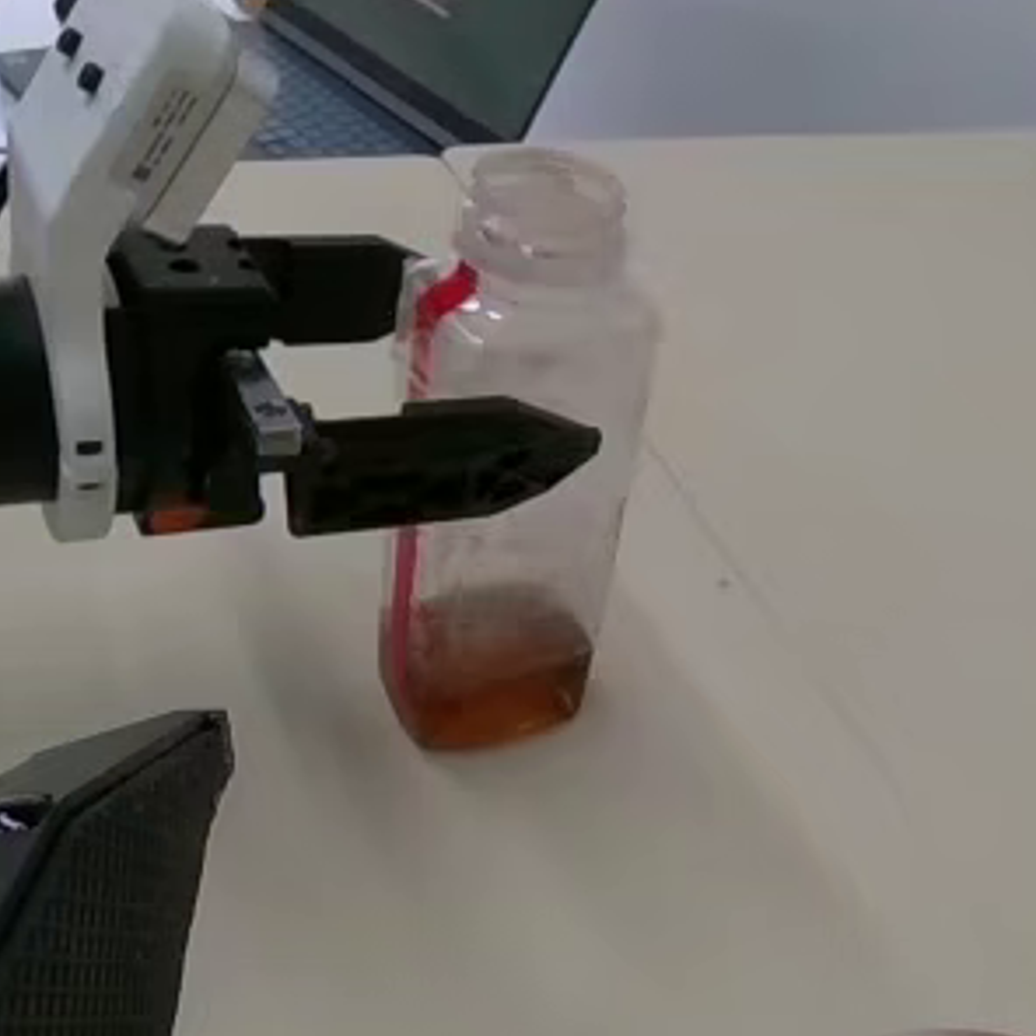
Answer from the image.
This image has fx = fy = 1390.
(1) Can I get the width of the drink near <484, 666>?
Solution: Roughly 5.5 cm
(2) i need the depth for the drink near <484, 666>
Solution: Roughly 35.9 cm
